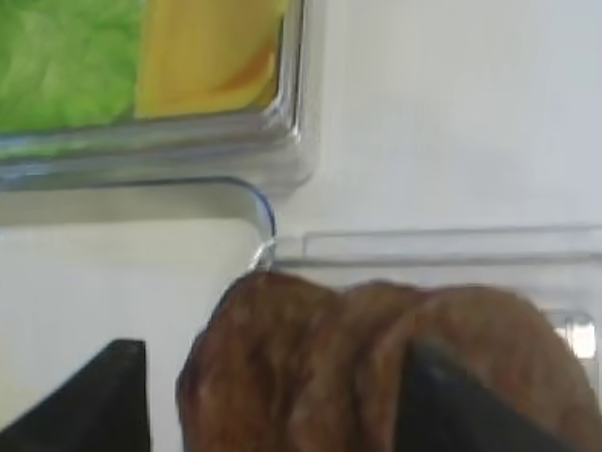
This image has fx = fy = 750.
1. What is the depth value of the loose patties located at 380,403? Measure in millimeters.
About 248 mm
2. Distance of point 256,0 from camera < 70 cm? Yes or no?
Yes
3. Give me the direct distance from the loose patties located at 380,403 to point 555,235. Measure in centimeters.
About 11.2 cm
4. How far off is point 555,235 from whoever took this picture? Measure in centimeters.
About 30.7 cm
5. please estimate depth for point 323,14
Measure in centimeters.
About 37.7 cm
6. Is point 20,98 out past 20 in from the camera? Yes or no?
No
